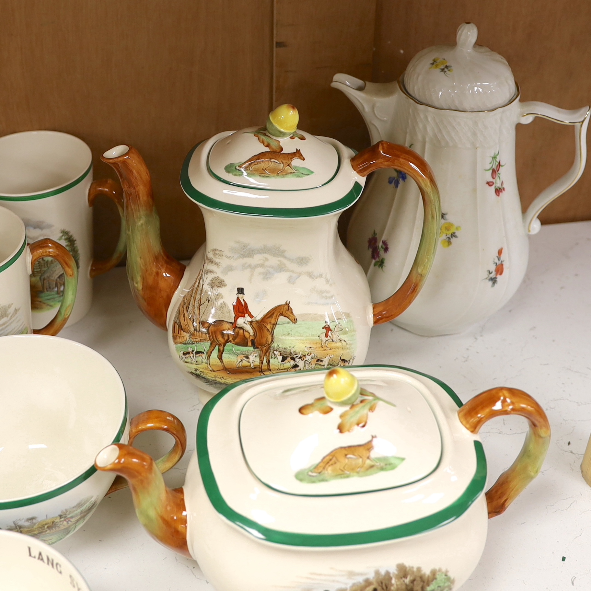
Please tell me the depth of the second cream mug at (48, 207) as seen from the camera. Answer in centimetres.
71.9cm.
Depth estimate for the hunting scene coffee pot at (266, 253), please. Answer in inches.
25.3in.
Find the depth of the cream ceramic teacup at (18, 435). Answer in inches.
27.2in.
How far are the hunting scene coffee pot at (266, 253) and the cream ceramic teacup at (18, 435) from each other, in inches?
7.6in.
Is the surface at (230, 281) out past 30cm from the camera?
Yes.
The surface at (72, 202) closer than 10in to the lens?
No.
